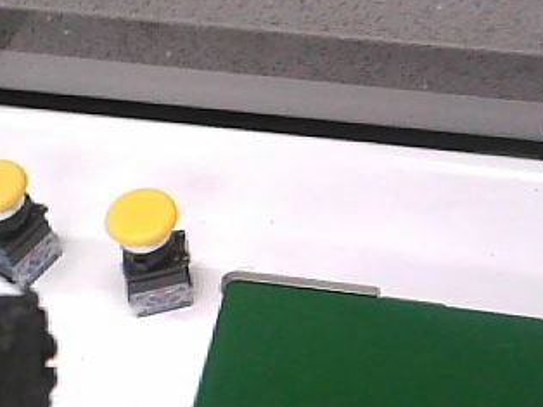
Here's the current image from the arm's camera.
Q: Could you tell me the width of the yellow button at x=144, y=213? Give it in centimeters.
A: about 3.7 centimeters
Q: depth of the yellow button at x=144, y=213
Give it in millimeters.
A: about 447 millimeters
